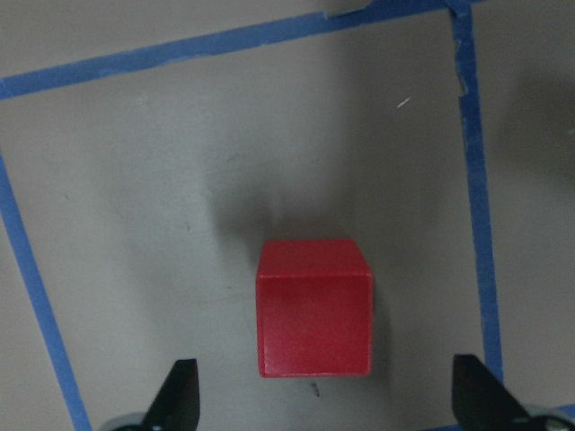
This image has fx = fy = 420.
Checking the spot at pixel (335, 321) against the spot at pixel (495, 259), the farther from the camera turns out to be the spot at pixel (495, 259).
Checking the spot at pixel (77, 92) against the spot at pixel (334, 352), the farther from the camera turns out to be the spot at pixel (77, 92).
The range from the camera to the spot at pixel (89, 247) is 218 millimetres.
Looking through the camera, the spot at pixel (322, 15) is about 194 millimetres away.
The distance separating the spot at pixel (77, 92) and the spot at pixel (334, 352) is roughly 170 millimetres.
